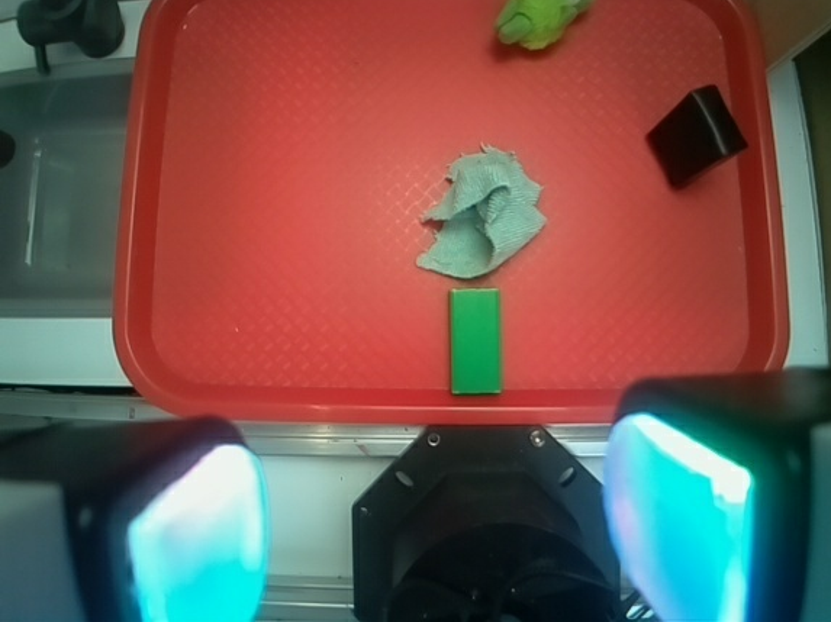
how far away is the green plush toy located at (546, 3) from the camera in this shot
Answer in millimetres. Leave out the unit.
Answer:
280
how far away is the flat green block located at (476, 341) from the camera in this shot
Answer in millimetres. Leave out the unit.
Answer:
279
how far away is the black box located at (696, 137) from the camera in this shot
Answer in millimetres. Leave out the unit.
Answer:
266
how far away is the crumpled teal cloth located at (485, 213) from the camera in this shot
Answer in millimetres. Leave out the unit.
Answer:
277
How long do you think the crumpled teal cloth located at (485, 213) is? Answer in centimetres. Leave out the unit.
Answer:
8.2
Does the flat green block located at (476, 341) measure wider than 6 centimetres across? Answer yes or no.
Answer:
No
